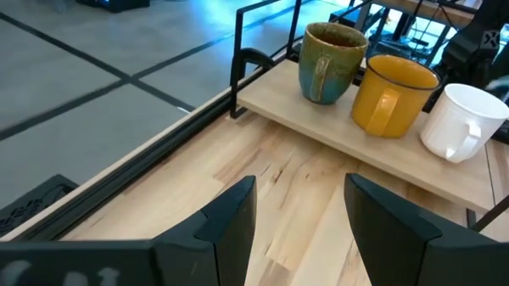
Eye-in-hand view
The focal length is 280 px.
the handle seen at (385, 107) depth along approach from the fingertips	10.8 in
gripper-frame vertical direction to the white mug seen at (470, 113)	down
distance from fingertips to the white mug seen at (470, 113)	13.5 in
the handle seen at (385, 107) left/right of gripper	right
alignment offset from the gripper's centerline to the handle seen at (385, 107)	right by 5.6 in and down by 1.3 in
